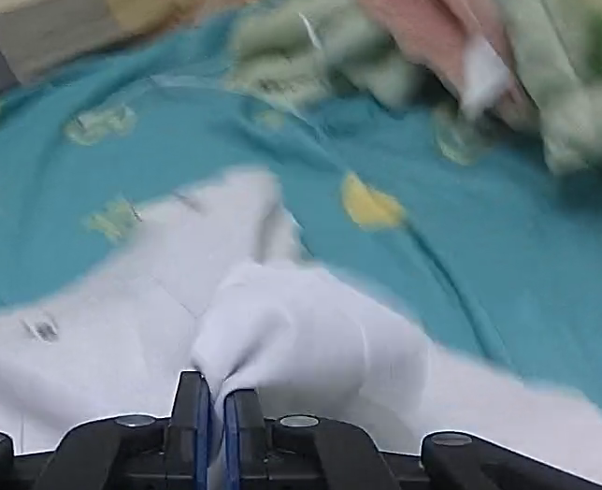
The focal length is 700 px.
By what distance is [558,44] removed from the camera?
0.405 meters

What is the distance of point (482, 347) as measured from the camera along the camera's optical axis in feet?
1.056

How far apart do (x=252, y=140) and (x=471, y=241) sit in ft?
0.733

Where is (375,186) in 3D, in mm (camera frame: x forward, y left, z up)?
(479, -51, 40)

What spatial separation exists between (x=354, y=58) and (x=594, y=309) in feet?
1.305

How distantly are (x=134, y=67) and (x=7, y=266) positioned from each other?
38.1 centimetres

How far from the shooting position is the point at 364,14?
60.9cm

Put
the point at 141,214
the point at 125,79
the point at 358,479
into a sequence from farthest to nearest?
the point at 125,79
the point at 141,214
the point at 358,479

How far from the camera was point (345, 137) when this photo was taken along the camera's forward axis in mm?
596

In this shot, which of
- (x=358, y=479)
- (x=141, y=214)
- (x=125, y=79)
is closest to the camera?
(x=358, y=479)

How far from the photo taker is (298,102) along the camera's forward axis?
684mm

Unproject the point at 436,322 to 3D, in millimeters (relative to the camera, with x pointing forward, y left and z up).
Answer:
(343, -68, -38)

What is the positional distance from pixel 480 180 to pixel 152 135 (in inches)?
12.27

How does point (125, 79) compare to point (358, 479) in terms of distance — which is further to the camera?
point (125, 79)

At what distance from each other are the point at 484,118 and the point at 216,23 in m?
0.440

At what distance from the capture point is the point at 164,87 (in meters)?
0.744

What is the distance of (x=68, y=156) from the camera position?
0.642m

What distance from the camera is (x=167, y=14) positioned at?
3.029 feet

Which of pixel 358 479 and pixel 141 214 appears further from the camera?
pixel 141 214

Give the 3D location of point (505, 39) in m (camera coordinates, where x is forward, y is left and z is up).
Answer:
(0.477, -0.150, 0.146)

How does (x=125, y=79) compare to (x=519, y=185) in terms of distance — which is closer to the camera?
(x=519, y=185)

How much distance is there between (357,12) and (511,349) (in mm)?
400

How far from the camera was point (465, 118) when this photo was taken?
55.3cm
